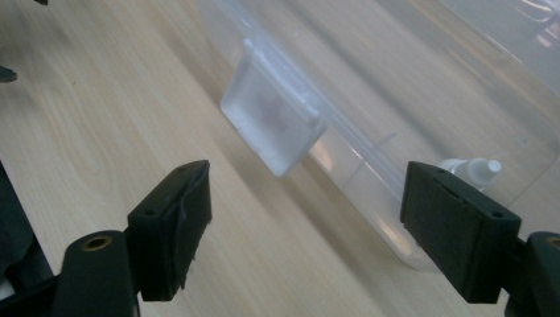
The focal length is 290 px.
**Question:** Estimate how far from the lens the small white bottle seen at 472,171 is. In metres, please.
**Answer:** 0.154 meters.

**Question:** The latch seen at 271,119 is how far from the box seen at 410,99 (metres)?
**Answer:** 0.143 meters.

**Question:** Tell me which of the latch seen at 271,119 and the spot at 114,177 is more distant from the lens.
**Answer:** The spot at 114,177.

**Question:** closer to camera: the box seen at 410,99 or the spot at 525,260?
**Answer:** The spot at 525,260.

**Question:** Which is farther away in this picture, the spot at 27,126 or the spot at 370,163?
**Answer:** The spot at 27,126.

